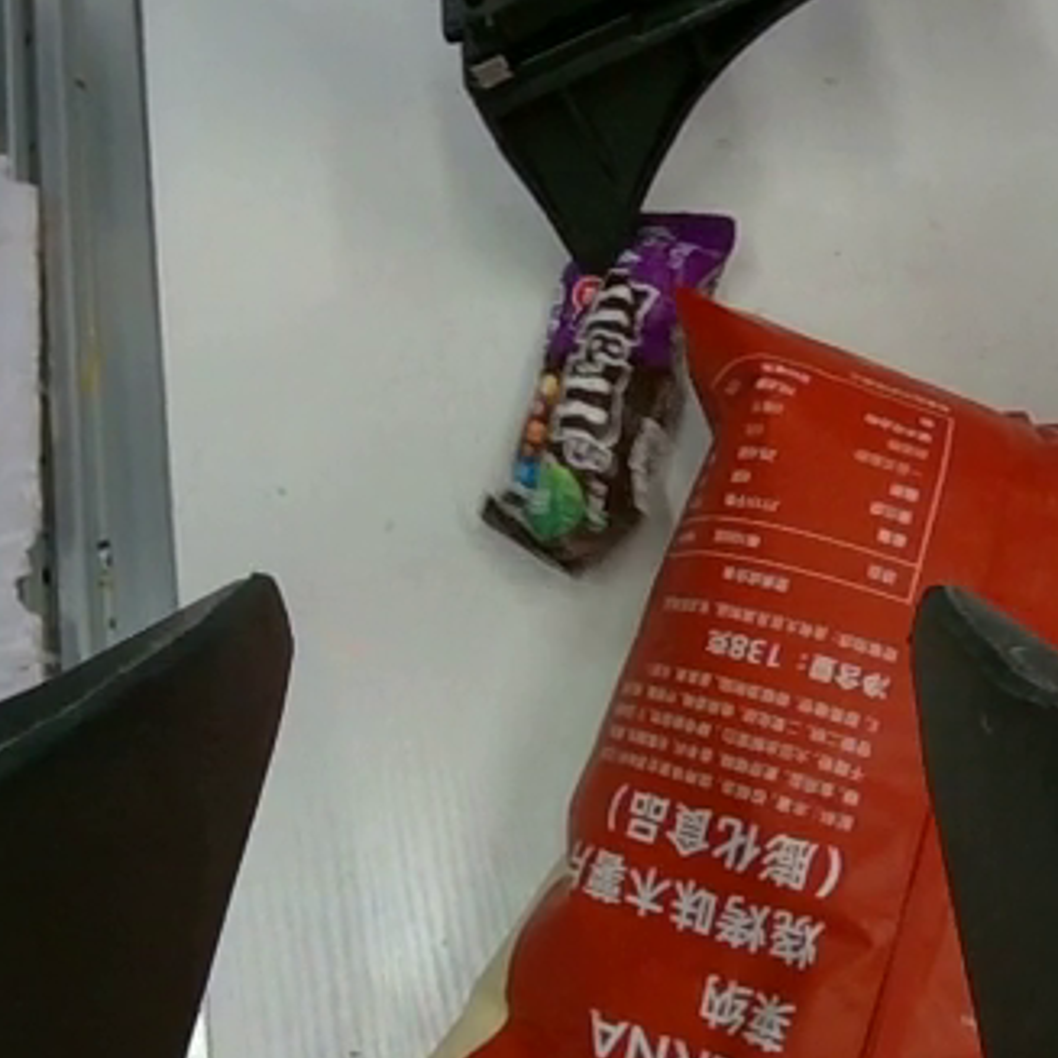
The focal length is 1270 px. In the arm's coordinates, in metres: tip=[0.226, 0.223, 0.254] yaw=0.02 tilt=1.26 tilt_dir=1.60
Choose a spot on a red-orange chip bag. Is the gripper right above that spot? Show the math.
Red-orange chip bag: pixel (710, 1040)
Spot straight below the gripper: (642, 794)
Gap right in the image ≈ 0.015 m
Gap up in the image ≈ -0.052 m
Image right, in the arm's axes = (cos(yaw), sin(yaw)) = (cos(0.02), sin(0.02)) = (1.000, 0.020)
Image up, in the arm's axes = (-sin(yaw), cos(yaw)) = (-0.020, 1.000)
Move = gap right × image right + gap up × image up = 0.015 × (1.000, 0.020) + (-0.052) × (-0.020, 1.000) = (0.016, -0.052) m
New position = tip + move = (0.226, 0.223) + (0.016, -0.052) = (0.242, 0.171) m
Distance to move = √(0.016² + (-0.052)²) = 0.054 m
Lined up (within 0.02 m)? 0.054 ≥ 0.02, so no
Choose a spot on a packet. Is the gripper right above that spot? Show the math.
Packet: pixel (603, 409)
Spot straight below the gripper: (642, 794)
Gap right in the image ≈ -0.015 m
Gap up in the image ≈ 0.120 m
Image right, in the arm's axes = (cos(yaw), sin(yaw)) = (cos(0.02), sin(0.02)) = (1.000, 0.020)
Image up, in the arm's axes = (-sin(yaw), cos(yaw)) = (-0.020, 1.000)
Move = gap right × image right + gap up × image up = -0.015 × (1.000, 0.020) + 0.120 × (-0.020, 1.000) = (-0.017, 0.120) m
New position = tip + move = (0.226, 0.223) + (-0.017, 0.120) = (0.209, 0.343) m
Distance to move = √((-0.017)² + 0.120²) = 0.121 m
Lined up (within 0.02 m)? 0.121 ≥ 0.02, so no
